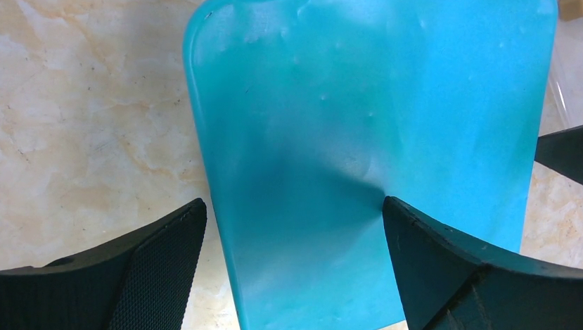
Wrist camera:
The spot at x=358, y=266 appears at a camera distance of 15.1 centimeters.
Seen from the camera, the spot at x=80, y=215 lies at a depth of 17.0 centimeters.
The spot at x=380, y=302 lies at roughly 16.2 centimeters from the camera.
In camera coordinates, the spot at x=131, y=321 has a depth of 8.1 centimeters.
Measured from the camera, the spot at x=355, y=317 is 15.9 centimeters away.
